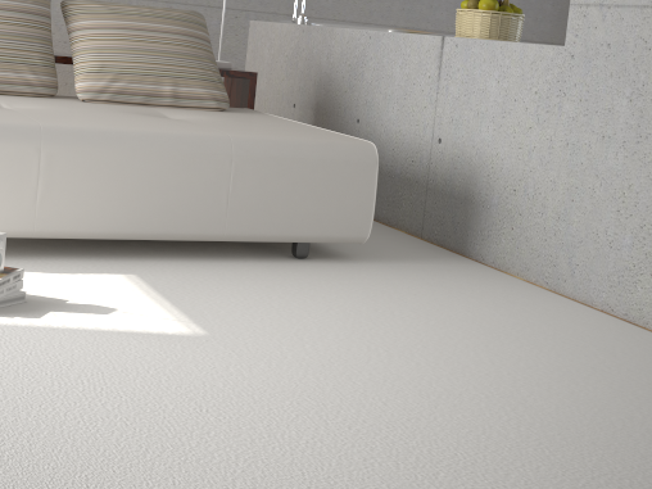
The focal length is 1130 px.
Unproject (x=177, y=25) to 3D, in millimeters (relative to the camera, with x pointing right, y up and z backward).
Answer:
(-772, 1140, -5804)

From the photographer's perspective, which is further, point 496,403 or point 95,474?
point 496,403

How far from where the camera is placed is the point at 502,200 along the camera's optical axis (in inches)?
201

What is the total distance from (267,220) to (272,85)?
2864mm

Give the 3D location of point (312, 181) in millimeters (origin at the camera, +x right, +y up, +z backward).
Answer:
(-56, 262, -4715)

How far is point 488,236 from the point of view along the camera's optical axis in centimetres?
521

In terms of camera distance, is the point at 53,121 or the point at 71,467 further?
the point at 53,121

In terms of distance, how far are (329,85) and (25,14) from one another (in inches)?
76.1

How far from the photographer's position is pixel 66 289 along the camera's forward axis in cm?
391

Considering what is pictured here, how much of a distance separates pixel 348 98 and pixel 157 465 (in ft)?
13.7

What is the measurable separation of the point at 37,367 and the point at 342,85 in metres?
3.76

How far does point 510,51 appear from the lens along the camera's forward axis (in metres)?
5.05

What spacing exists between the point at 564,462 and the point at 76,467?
1156 millimetres

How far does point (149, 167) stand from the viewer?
14.4 ft

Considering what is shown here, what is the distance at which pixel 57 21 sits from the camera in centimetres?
802

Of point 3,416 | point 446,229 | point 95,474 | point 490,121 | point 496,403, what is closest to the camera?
point 95,474

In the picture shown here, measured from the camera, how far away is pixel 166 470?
2.48 meters

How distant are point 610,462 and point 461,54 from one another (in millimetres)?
2925

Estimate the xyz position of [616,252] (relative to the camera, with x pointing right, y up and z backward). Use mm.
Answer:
(1118, -24, -4452)

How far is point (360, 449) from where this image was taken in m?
2.73

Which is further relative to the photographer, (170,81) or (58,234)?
(170,81)

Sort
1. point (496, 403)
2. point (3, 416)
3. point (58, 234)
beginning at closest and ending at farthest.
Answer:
point (3, 416)
point (496, 403)
point (58, 234)

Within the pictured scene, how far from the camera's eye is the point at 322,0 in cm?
891
